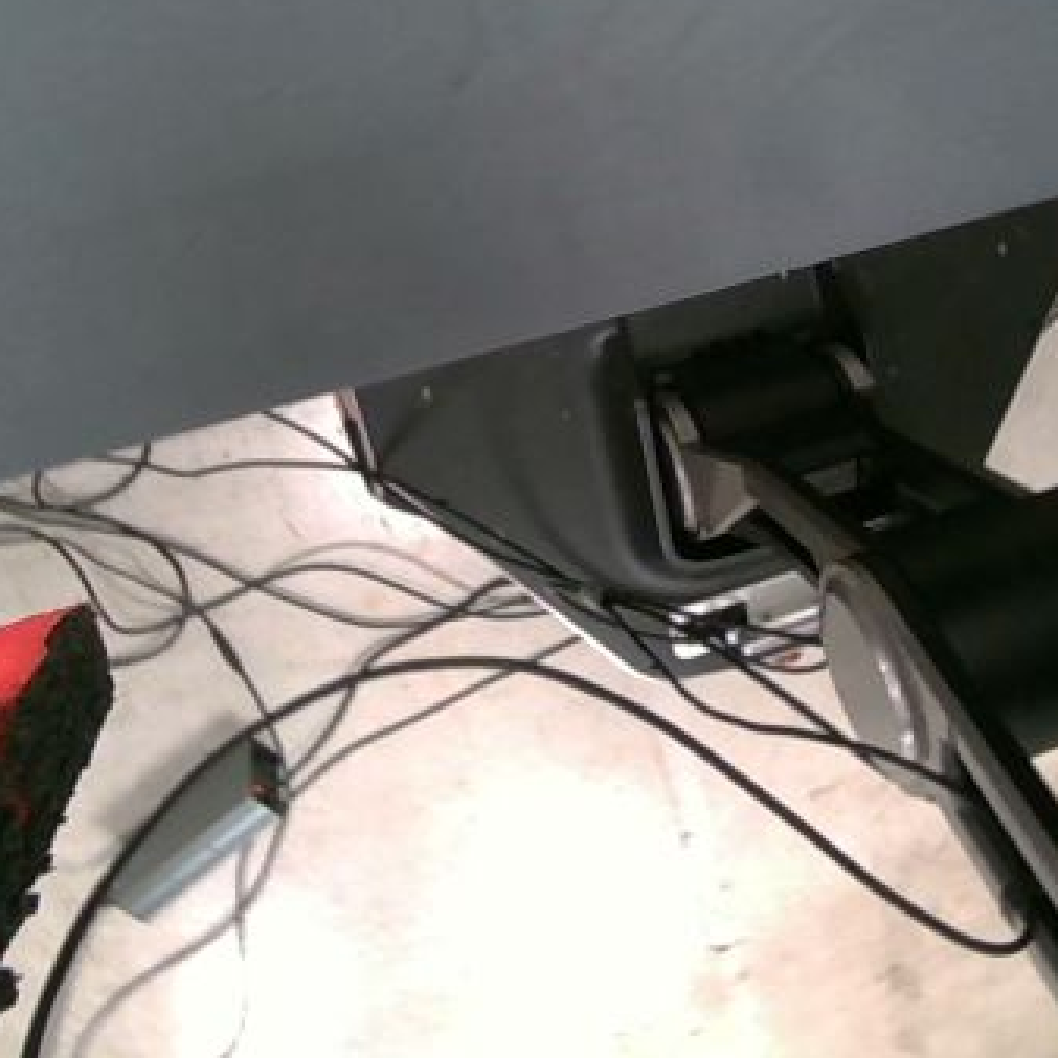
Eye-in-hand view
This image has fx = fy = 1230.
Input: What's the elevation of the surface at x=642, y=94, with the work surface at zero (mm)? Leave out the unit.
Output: 0
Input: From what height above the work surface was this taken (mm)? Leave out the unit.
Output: 271
